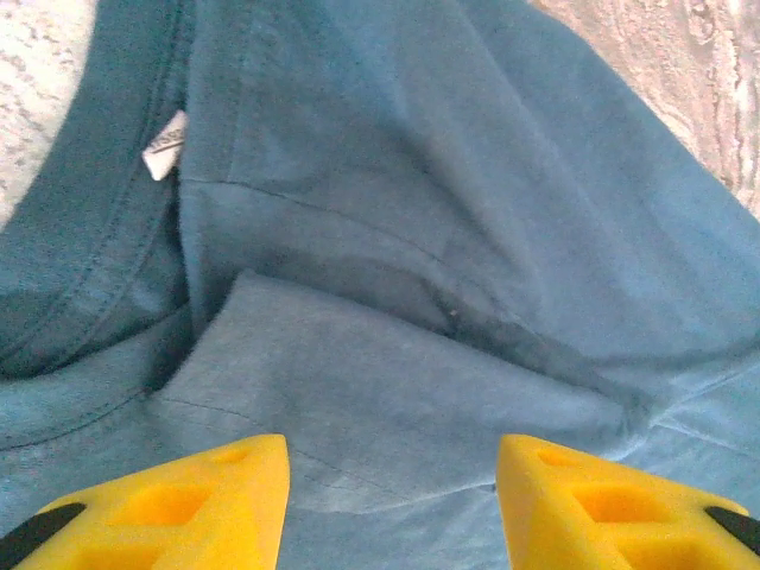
In this photo, the way the collar seen at column 83, row 238 must go, left or right, to reach the sleeve seen at column 356, row 392 is right.
In this shot, the vertical image direction of the sleeve seen at column 356, row 392 with respect to the collar seen at column 83, row 238 is down.
